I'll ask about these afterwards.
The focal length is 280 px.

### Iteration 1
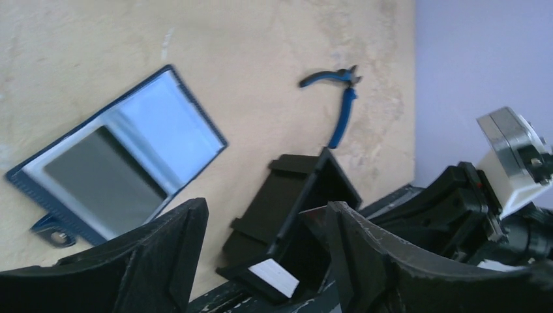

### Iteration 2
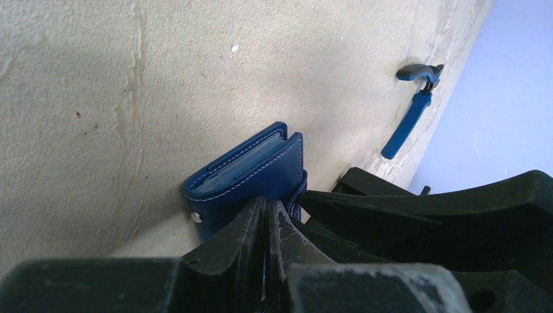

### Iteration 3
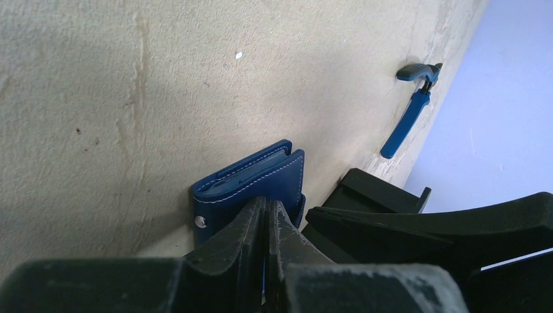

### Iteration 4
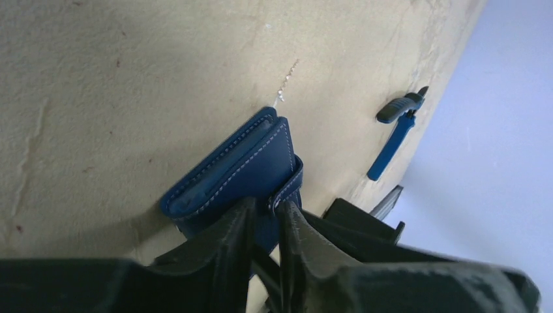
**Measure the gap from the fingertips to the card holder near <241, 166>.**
2.6 centimeters

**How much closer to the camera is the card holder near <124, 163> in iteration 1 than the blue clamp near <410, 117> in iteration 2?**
14.7 centimeters

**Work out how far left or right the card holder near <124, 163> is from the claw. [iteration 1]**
Left by 12.6 centimeters

